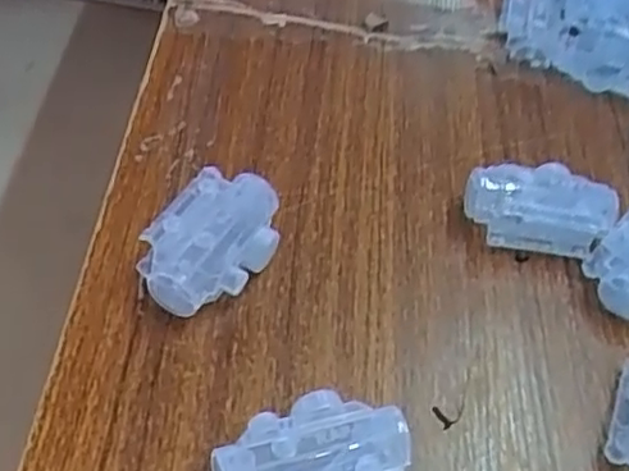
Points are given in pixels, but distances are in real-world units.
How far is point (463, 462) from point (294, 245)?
0.12 metres

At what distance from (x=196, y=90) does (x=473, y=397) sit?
0.21 metres

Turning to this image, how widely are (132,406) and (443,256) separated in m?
0.16

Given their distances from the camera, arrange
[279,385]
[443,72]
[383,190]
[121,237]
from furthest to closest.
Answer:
1. [443,72]
2. [383,190]
3. [121,237]
4. [279,385]

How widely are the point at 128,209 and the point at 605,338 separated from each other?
0.736ft

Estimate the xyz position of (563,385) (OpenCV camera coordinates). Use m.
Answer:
(0.105, 0.064, 0.341)

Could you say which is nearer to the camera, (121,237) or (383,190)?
(121,237)

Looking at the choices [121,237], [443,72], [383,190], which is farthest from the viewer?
[443,72]

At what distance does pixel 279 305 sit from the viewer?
1.148 ft

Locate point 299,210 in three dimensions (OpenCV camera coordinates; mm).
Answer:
(-7, -12, 385)

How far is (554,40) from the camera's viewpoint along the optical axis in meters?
0.48

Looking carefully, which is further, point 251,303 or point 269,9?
point 269,9

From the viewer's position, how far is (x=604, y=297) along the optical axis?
36.6 cm

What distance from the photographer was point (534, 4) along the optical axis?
495mm

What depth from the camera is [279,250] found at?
364 mm

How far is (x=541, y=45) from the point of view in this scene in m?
0.47

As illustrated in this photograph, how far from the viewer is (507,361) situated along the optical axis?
34.2 cm

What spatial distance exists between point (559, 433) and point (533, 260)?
0.09m

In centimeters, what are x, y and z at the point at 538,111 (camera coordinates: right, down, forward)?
(12.6, -6.9, 45.2)

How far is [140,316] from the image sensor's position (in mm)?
341

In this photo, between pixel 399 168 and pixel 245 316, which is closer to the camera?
pixel 245 316

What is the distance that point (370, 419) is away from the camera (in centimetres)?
29.6

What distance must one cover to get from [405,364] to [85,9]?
126.4 centimetres
